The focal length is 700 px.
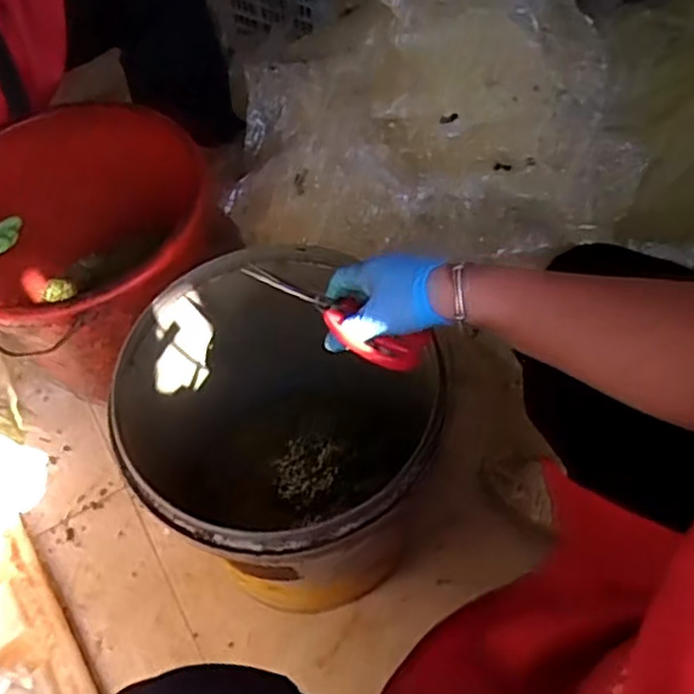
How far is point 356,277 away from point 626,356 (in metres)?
0.222

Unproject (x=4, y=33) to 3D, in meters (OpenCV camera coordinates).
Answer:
(-0.501, -0.459, 0.979)

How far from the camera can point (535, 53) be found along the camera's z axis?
2.766 ft

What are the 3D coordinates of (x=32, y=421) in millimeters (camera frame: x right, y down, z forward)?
(-493, 115, 1088)

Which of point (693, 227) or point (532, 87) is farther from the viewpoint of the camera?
point (693, 227)

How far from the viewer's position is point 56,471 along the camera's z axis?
3.372ft

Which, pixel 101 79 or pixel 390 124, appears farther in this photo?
pixel 101 79

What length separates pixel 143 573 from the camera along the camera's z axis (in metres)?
0.951

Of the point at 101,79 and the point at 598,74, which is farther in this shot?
the point at 101,79

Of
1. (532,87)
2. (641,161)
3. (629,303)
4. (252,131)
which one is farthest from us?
(252,131)

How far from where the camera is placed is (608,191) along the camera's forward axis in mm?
907

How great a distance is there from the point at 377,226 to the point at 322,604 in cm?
48.3

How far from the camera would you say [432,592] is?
0.933 m

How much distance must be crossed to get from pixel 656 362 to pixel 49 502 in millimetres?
859

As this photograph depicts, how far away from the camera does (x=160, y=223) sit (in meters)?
1.062

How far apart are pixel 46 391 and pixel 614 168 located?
2.956 feet

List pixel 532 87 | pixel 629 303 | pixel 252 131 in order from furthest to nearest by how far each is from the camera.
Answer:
pixel 252 131
pixel 532 87
pixel 629 303

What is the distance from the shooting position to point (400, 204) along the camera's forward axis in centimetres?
85.2

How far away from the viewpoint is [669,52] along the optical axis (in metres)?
1.005

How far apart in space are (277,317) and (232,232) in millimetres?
244

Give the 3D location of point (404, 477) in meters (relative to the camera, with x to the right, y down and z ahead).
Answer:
(0.050, 0.114, 0.629)

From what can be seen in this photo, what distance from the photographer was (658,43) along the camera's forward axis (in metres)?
1.009

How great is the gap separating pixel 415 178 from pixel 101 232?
50.6 cm
